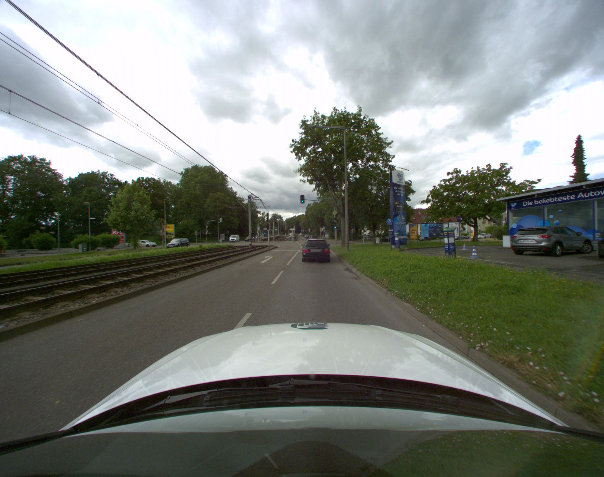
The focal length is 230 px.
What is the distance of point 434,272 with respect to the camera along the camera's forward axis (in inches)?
252

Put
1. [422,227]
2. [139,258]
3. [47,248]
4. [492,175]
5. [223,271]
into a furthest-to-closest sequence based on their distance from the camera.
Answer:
1. [47,248]
2. [492,175]
3. [422,227]
4. [139,258]
5. [223,271]

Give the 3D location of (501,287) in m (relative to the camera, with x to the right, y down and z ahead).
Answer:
(3.96, 1.01, 4.59)

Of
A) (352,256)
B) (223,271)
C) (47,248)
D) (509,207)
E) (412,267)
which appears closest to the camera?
(412,267)

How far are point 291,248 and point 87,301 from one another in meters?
23.4

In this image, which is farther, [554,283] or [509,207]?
[509,207]

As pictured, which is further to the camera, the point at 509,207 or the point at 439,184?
the point at 439,184

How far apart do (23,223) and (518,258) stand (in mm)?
76906

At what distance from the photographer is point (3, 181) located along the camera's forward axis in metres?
47.7

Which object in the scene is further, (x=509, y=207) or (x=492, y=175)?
(x=492, y=175)

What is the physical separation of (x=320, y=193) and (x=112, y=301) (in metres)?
21.9

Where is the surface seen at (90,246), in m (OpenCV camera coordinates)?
(-27.38, 1.16, 28.72)

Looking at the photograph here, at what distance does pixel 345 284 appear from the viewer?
744 cm

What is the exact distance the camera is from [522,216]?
17.3 meters

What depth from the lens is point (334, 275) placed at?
9193 millimetres

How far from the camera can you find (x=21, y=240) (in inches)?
1839

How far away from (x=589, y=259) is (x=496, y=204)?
17.6 meters

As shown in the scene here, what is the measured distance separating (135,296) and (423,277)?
295 inches

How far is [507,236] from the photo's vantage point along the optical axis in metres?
17.7

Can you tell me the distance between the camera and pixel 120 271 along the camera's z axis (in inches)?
372

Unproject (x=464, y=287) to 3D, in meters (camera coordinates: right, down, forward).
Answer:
(3.38, 1.07, 4.83)

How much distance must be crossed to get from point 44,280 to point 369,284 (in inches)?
438

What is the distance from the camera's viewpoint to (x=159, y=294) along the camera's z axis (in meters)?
6.18
